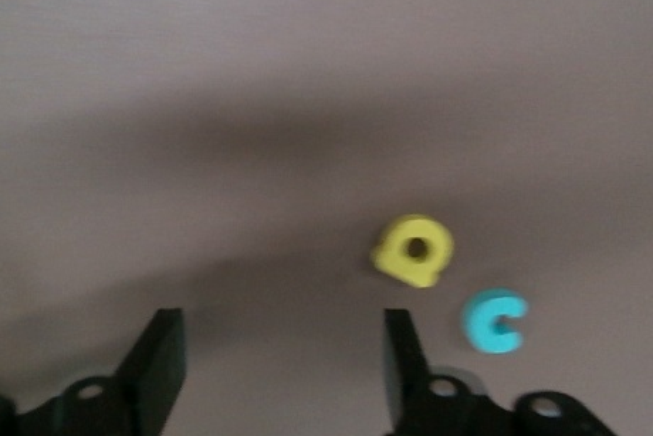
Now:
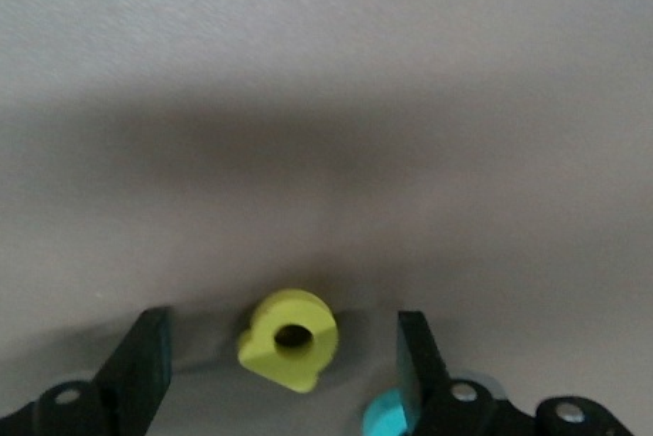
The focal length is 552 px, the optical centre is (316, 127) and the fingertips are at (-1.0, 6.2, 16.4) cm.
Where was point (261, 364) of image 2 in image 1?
[392, 267]
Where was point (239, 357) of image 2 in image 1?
[374, 264]
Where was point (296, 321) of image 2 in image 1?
[417, 235]
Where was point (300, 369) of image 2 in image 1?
[420, 270]
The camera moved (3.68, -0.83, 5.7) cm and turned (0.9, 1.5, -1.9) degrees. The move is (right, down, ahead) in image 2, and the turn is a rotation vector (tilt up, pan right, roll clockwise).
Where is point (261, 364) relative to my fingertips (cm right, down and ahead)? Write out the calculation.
Same point in image 1: (392, 267)
Lens distortion: small
Without the rotation = (392, 267) rotated by (-0.9, -1.5, 1.9) degrees = (373, 278)
Shift in x = 373 - 261 = 112 px
Pixels from centre = 373 - 316 = 57 px
Depth = (focal length * move right - pixels from centre * move ahead) / shift = (552 * 3.68 - 57 * 5.7) / 112 = (2031.36 - 324.9) / 112 = 1706.46 / 112 = 15.2 cm
Right of the camera = (x - centre x) * depth / focal length = (261 - 316) * 15.2 / 552 = -1.5 cm
Down from the camera = (y - centre y) * depth / focal length = (364 - 127) * 15.2 / 552 = 6.5 cm
Offset = (right, down, depth) - fingertips = (-1.5, 6.5, 15.2) - (-1.0, 6.2, 16.4) = (-0.5, 0.3, -1.2) cm
Between the fingers? yes
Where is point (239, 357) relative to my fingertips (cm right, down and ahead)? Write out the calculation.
Same point in image 1: (374, 264)
Lens distortion: small
Without the rotation = (374, 264) rotated by (-0.9, -1.5, 1.9) degrees = (355, 275)
Shift in x = 355 - 239 = 116 px
Pixels from centre = 355 - 316 = 39 px
Depth = (focal length * move right - pixels from centre * move ahead) / shift = (552 * 3.68 - 39 * 5.7) / 116 = (2031.36 - 222.3) / 116 = 1809.06 / 116 = 15.6 cm
Right of the camera = (x - centre x) * depth / focal length = (239 - 316) * 15.6 / 552 = -2.2 cm
Down from the camera = (y - centre y) * depth / focal length = (357 - 127) * 15.6 / 552 = 6.5 cm
Offset = (right, down, depth) - fingertips = (-2.2, 6.5, 15.6) - (-1.0, 6.2, 16.4) = (-1.2, 0.3, -0.8) cm
Between the fingers? yes
